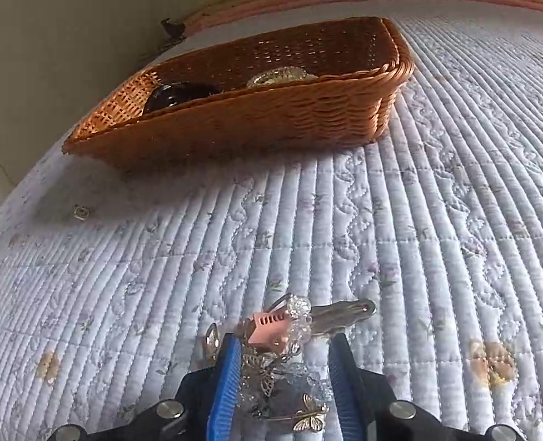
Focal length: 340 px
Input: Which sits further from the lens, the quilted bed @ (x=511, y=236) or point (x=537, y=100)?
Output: point (x=537, y=100)
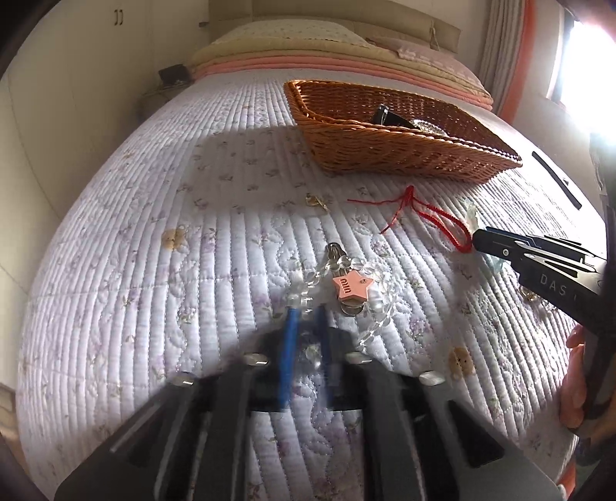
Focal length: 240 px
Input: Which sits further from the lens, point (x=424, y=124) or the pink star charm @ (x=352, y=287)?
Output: point (x=424, y=124)
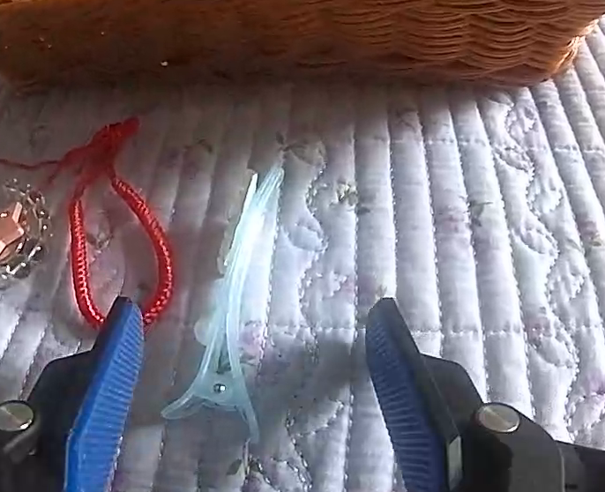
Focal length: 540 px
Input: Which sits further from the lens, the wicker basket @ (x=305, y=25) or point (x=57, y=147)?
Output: point (x=57, y=147)
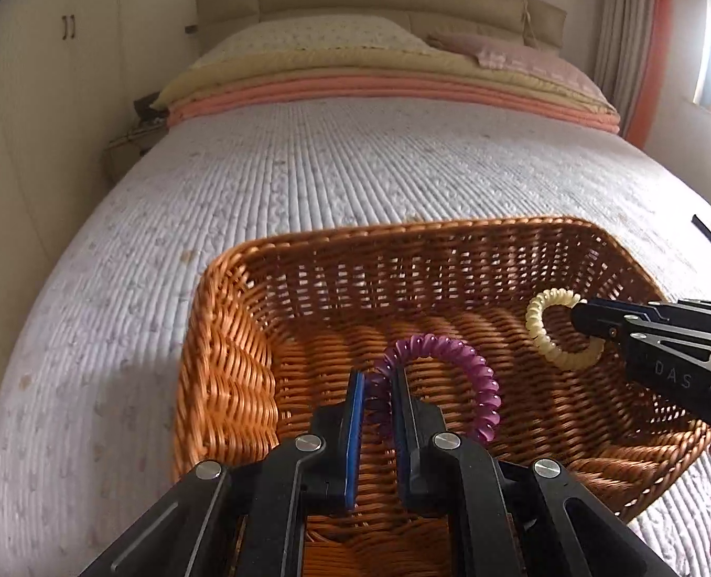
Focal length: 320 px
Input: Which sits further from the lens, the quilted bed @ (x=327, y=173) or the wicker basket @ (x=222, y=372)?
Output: the quilted bed
